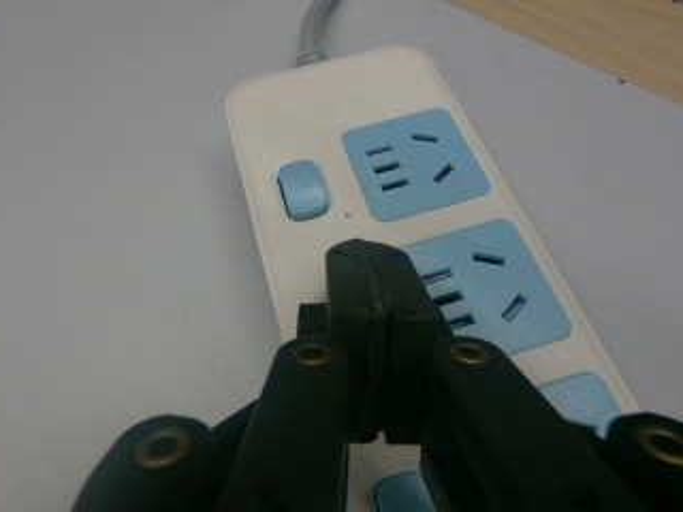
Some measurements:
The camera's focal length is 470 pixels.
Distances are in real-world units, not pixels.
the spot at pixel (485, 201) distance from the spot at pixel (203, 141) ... 11.0 centimeters
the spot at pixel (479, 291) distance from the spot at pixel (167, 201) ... 11.3 centimeters
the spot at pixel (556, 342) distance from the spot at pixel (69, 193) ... 16.8 centimeters
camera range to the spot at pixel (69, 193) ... 16.8 centimeters
